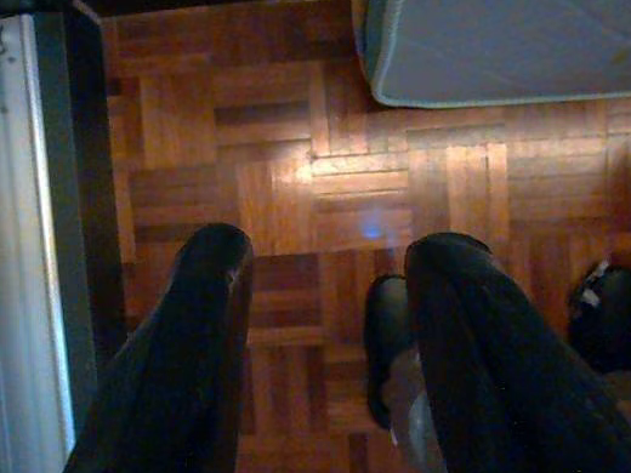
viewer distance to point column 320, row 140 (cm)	64
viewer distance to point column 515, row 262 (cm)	65
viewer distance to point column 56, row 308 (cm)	57
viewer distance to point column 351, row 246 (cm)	65
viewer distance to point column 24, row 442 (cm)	56
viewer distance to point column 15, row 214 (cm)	56
